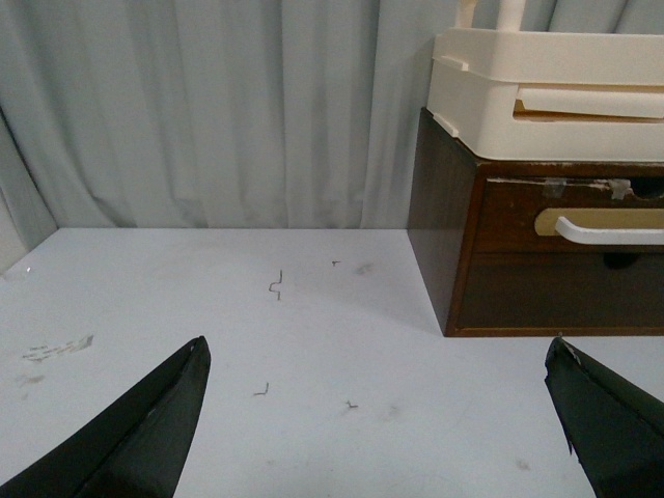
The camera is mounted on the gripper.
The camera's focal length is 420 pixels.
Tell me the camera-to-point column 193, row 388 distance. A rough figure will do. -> 0.09 m
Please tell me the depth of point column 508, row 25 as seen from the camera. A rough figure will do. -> 0.36 m
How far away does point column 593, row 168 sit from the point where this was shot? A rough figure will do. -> 0.39 m
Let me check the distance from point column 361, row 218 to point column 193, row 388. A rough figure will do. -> 0.61 m
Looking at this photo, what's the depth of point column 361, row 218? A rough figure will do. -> 0.69 m
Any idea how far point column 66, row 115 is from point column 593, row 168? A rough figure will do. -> 0.66 m
